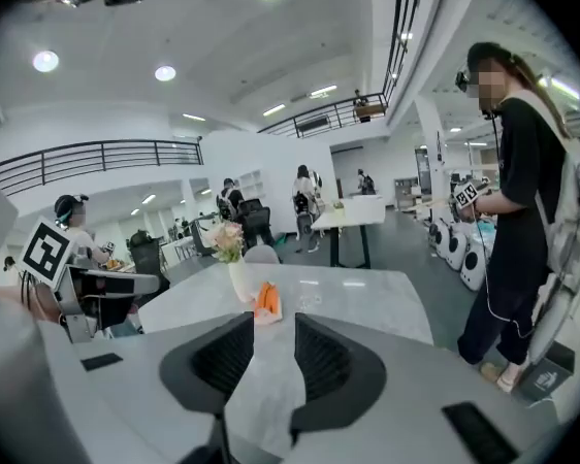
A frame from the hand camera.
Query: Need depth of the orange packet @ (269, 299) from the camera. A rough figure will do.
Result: Roughly 49 cm.
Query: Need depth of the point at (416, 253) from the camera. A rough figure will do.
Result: Roughly 203 cm.
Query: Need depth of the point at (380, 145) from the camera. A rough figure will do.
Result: Roughly 470 cm.
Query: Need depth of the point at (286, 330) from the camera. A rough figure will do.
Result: Roughly 40 cm.
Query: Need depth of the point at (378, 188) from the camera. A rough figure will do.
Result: Roughly 519 cm.
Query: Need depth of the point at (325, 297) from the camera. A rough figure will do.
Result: Roughly 52 cm.
